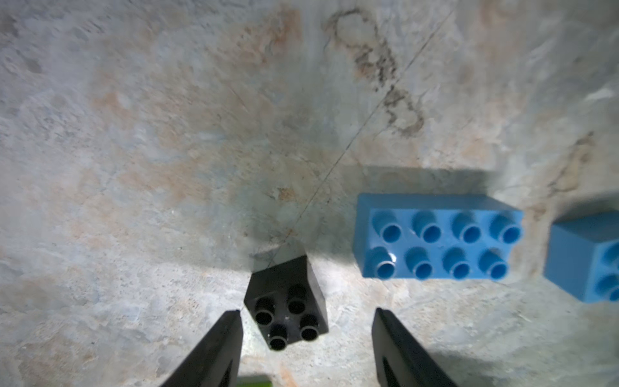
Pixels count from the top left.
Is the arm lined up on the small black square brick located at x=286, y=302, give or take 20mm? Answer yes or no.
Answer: Yes.
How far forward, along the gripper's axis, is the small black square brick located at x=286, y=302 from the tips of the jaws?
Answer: Still 0.006m.
